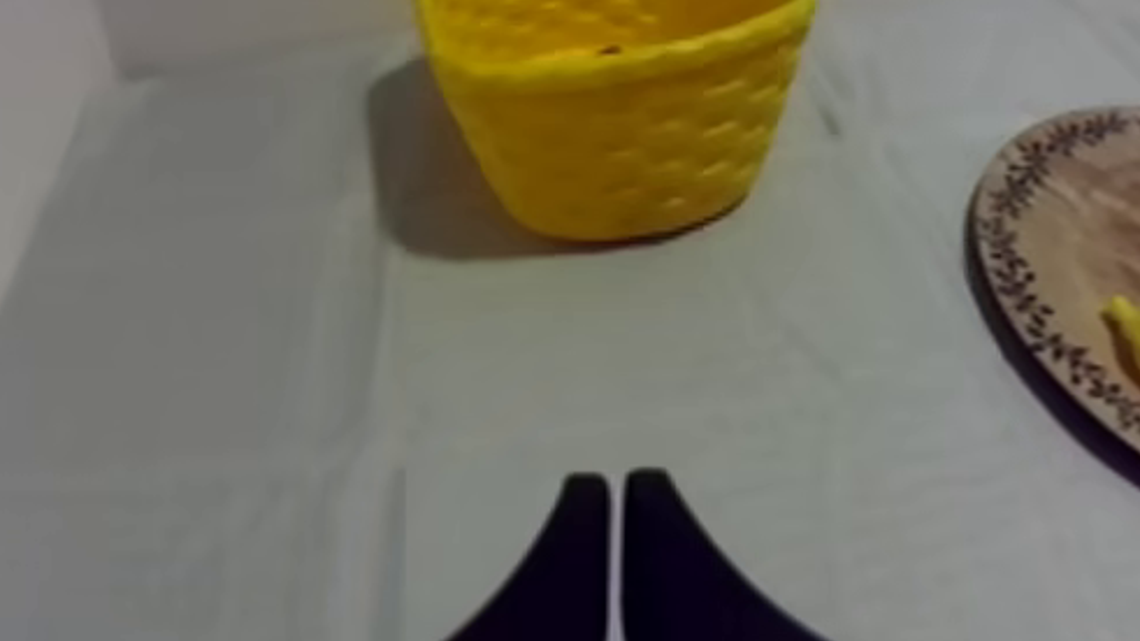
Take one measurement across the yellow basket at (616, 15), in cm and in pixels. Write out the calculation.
Actual size ≈ 17.2 cm
Edges: (447, 97), (809, 25)
Apparent size = √((809 - 447)² + (97 - 25)²) = 369 px
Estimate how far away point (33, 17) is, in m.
0.525
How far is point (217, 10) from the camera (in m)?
0.635
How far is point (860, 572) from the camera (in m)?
0.313
